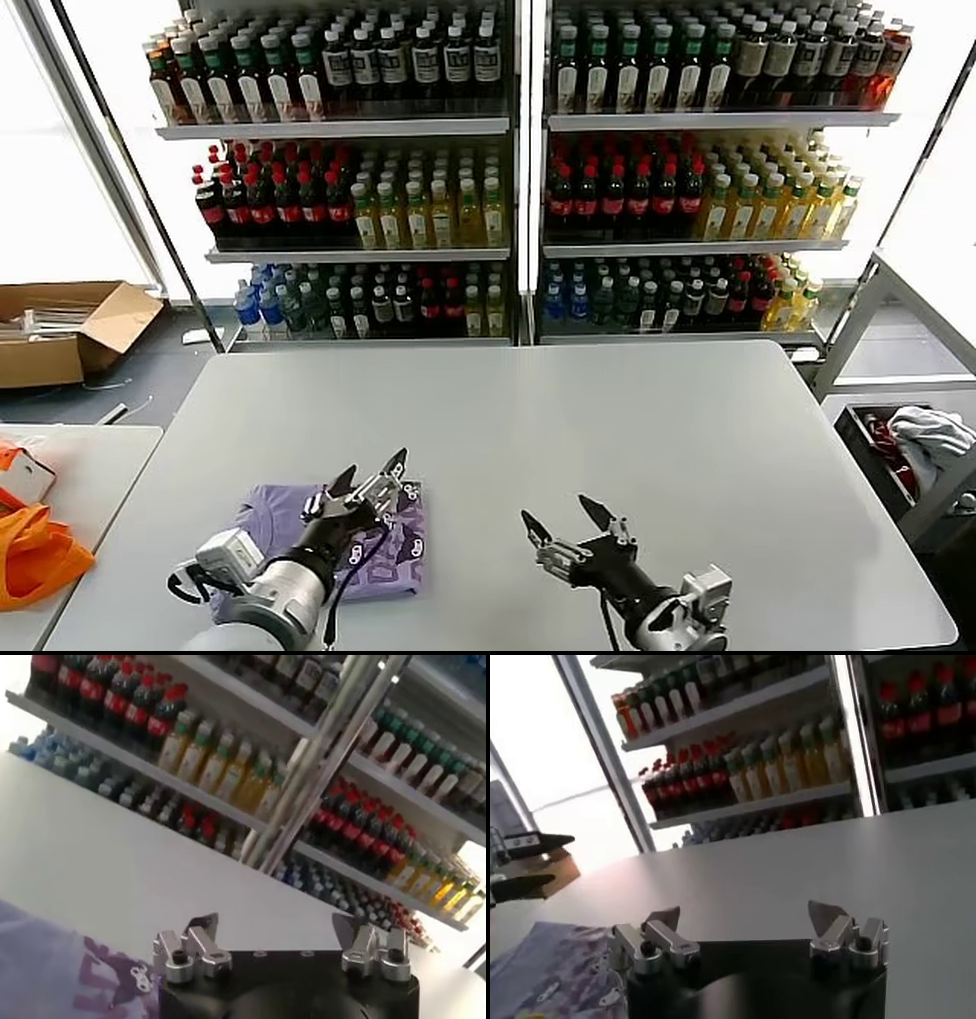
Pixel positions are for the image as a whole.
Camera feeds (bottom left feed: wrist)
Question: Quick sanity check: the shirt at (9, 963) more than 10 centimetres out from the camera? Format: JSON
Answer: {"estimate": true}

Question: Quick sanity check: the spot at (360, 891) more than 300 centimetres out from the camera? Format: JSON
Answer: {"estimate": false}

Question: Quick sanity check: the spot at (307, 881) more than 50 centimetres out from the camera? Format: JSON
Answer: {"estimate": true}

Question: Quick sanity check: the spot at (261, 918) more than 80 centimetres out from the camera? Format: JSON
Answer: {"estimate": false}

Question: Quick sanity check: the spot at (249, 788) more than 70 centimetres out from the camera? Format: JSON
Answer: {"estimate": true}

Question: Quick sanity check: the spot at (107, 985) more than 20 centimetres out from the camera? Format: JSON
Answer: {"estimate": true}

